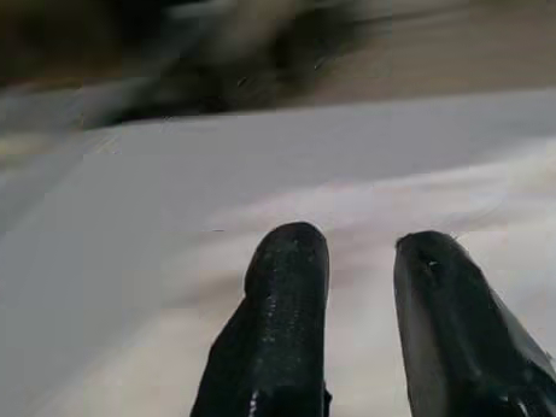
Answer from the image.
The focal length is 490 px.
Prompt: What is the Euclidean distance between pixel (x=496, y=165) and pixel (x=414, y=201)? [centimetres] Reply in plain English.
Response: The vector from pixel (x=496, y=165) to pixel (x=414, y=201) has a length of 5.4cm.

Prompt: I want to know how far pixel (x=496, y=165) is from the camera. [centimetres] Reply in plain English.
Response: The range from the camera to pixel (x=496, y=165) is 28.1cm.

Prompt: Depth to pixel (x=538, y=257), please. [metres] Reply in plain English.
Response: The distance between the lens and pixel (x=538, y=257) is 0.224m.

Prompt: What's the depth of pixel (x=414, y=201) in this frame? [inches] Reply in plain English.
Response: From the viewpoint of this photo, pixel (x=414, y=201) is 11.1in away.

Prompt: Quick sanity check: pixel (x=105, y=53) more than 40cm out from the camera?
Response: yes

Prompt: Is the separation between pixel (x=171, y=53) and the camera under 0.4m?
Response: no

